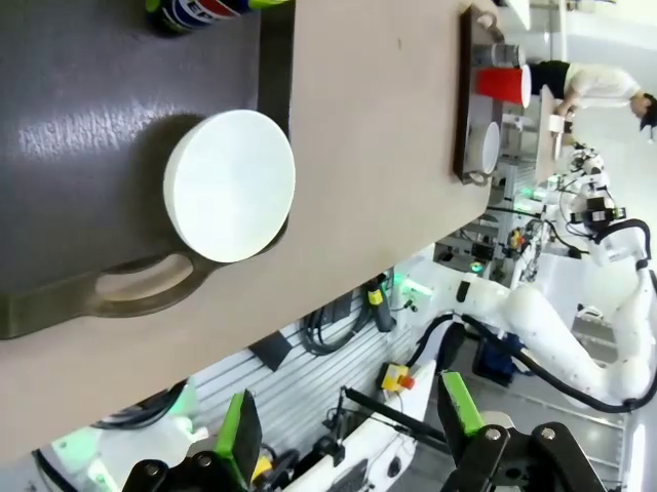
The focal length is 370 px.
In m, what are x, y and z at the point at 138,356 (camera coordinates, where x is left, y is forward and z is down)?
(0.164, 0.299, 0.092)

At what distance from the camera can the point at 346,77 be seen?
43.9cm

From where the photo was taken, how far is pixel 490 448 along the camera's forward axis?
8.7 centimetres

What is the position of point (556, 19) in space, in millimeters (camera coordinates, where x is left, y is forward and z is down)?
(-2260, 2536, -2244)

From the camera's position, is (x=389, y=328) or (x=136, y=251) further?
(x=389, y=328)

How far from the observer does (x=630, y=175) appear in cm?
291.9

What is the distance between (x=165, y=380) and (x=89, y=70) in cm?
28.0

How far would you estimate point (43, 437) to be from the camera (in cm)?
22.0

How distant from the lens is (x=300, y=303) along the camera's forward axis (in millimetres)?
468

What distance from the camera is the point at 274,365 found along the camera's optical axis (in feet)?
2.178

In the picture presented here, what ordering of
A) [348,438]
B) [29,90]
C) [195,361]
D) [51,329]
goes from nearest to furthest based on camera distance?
[29,90] < [51,329] < [195,361] < [348,438]

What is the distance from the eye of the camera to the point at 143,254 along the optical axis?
0.890 feet

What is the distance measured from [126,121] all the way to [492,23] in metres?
0.869

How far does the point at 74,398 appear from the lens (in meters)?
0.248

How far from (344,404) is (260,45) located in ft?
2.815

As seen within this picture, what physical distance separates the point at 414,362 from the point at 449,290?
363 millimetres

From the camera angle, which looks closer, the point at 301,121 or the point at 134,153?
the point at 134,153
